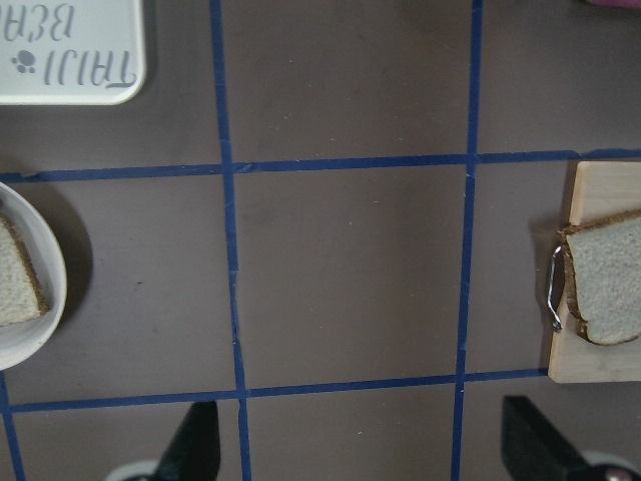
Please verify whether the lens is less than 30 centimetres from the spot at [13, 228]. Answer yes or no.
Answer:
no
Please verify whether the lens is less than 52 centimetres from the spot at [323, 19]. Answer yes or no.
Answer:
yes
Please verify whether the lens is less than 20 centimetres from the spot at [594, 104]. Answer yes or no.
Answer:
no
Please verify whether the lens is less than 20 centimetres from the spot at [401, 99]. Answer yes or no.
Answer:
no
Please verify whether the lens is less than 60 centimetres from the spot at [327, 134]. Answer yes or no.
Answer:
yes
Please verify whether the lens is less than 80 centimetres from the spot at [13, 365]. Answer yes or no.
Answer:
yes
